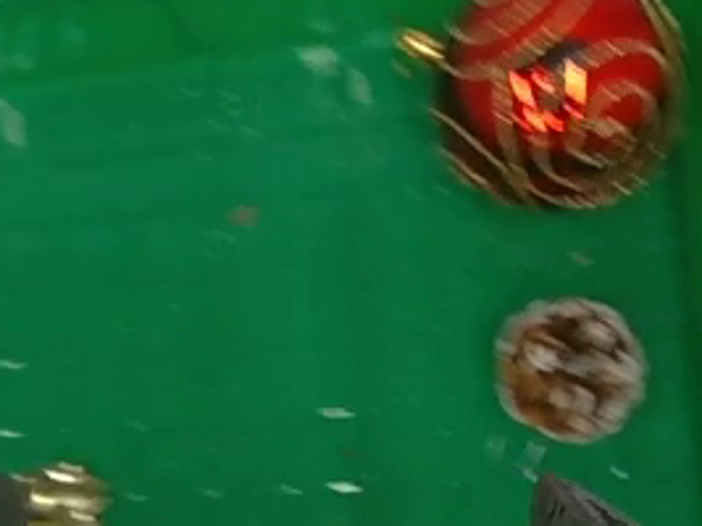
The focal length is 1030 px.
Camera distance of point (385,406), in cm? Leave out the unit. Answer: 35.1
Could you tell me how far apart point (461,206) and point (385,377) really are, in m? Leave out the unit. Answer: 0.065
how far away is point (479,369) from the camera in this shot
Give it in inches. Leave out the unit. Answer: 13.8
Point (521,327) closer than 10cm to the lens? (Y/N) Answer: N
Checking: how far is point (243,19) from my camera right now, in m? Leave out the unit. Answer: 0.369
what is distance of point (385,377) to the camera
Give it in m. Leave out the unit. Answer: 0.354
